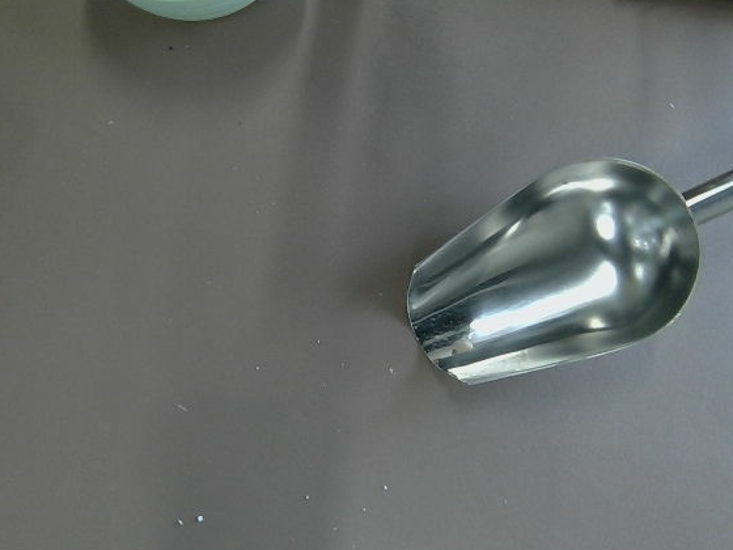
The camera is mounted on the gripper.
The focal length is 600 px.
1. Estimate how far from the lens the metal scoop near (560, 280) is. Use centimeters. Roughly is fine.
approximately 32 cm
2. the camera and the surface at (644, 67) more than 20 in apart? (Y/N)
N
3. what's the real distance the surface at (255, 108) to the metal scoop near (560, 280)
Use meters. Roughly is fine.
approximately 0.20 m
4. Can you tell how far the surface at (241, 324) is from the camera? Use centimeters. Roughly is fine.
approximately 34 cm
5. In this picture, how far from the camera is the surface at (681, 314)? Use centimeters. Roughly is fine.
approximately 34 cm
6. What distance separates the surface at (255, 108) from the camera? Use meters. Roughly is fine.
approximately 0.36 m
